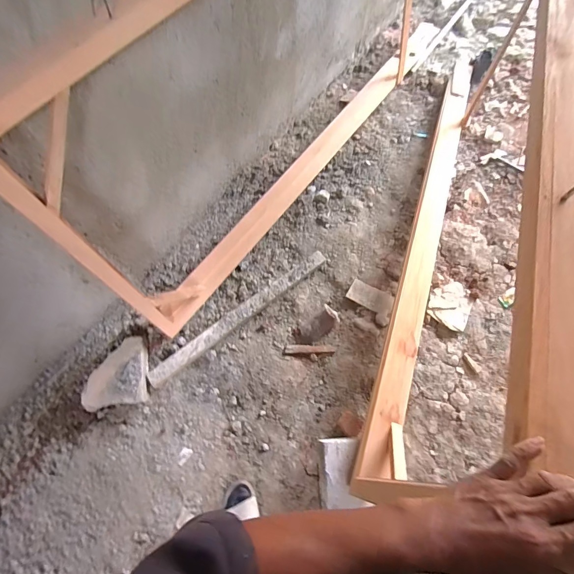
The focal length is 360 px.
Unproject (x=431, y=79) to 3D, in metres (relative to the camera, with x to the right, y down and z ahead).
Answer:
(0.773, -1.111, 1.914)

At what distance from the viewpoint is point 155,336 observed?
4.539ft

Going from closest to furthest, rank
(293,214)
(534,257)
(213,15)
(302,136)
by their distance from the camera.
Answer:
(534,257)
(213,15)
(293,214)
(302,136)

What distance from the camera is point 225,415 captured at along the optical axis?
1.262 metres

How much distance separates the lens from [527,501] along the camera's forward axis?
289 millimetres

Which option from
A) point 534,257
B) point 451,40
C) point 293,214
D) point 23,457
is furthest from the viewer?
point 451,40

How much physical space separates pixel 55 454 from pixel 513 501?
4.472 feet

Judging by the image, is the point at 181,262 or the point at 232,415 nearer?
the point at 232,415

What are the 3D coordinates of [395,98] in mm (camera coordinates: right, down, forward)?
(570, -995, 1879)

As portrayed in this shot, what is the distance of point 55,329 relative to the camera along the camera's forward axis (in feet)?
3.932

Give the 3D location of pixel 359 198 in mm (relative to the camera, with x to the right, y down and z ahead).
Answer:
(337, -407, 1648)

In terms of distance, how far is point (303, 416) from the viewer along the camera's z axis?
1.272 metres

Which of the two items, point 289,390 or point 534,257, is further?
point 289,390

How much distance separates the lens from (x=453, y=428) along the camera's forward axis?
1247 mm

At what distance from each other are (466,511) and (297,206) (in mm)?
1394

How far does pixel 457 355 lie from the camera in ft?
4.448

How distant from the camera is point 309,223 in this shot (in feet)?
5.158

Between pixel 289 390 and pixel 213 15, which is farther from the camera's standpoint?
pixel 289 390

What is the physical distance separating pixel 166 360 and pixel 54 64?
0.915 meters

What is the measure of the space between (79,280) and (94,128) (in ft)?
1.639

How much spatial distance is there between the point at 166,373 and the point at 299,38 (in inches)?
54.70

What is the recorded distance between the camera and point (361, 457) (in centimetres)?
107.2

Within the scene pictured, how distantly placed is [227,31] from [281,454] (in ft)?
4.537
